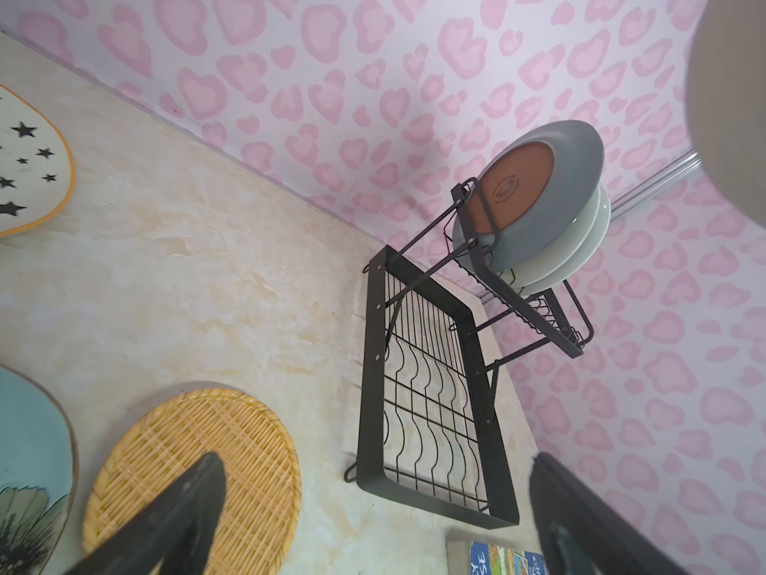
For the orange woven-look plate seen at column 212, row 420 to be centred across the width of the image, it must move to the right.
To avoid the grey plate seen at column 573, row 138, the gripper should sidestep left.
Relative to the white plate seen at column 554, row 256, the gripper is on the left.
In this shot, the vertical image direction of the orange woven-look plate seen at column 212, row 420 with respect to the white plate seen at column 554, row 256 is down.
